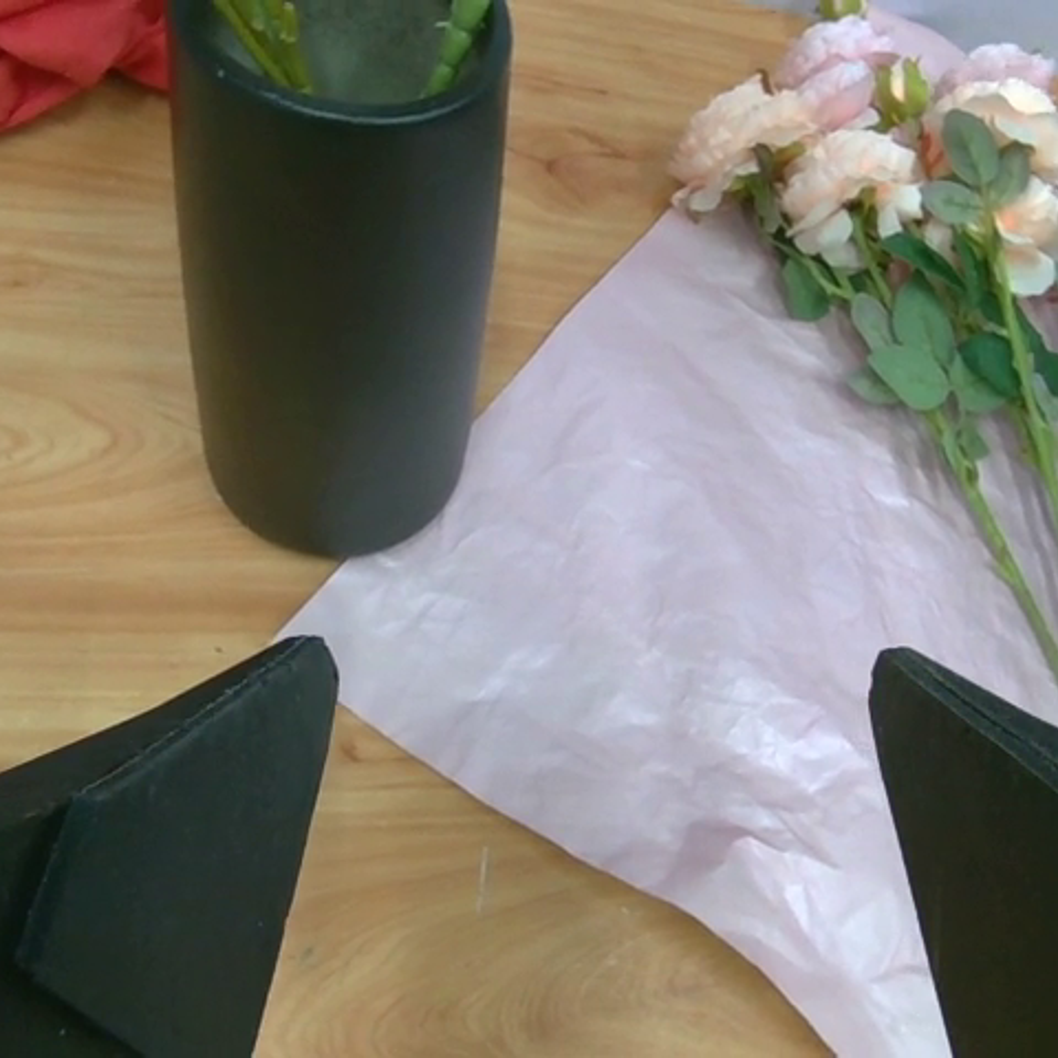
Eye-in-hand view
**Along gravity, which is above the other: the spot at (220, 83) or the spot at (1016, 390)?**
the spot at (220, 83)

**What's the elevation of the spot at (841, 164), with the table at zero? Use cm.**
~6.1 centimeters

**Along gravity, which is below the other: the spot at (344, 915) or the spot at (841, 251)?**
the spot at (344, 915)

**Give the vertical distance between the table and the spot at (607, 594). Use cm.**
~0.0 centimeters

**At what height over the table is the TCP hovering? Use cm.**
~21.7 centimeters

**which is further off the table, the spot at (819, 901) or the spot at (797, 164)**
the spot at (797, 164)

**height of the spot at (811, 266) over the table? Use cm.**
~1.8 centimeters

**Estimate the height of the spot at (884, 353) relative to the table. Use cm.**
~3.3 centimeters

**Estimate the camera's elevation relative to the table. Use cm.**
~35.7 centimeters

